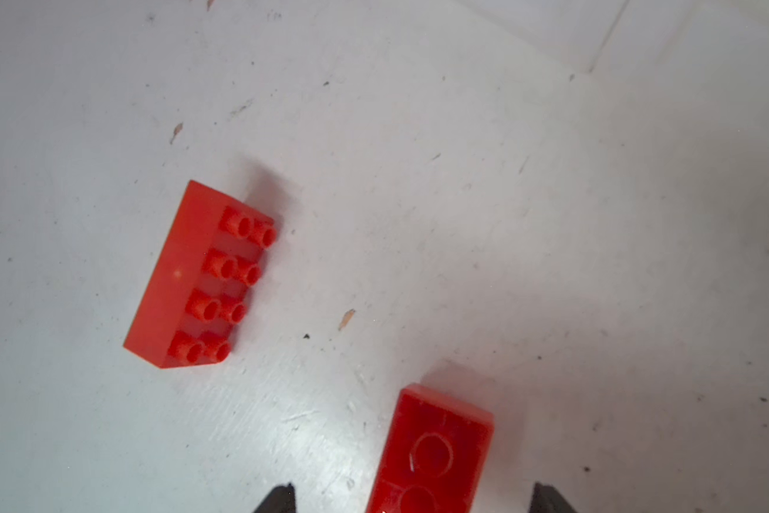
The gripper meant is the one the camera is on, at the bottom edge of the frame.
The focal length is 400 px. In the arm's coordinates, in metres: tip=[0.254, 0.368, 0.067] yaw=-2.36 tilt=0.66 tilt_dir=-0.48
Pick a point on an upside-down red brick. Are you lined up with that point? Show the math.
Upside-down red brick: at (421, 506)
Going straight down, the gripper lands at: (427, 467)
Gap right in the image: about -0.002 m
Gap up in the image: about -0.012 m
Image right, in the arm's axes = (cos(yaw), sin(yaw)) = (cos(-2.36), sin(-2.36)) = (-0.710, -0.704)
Image up, in the arm's axes = (-sin(yaw), cos(yaw)) = (0.704, -0.710)
Move = gap right * image right + gap up * image up = -0.002 * (-0.710, -0.704) + (-0.012) * (0.704, -0.710) = (-0.007, 0.010) m
Goal = tip + move = (0.254, 0.368) + (-0.007, 0.010) = (0.247, 0.378) m
Length of the move = sqrt((-0.007)^2 + 0.010^2) = 0.012 m
Lined up (within 0.02 m)? 0.012 < 0.02, so yes
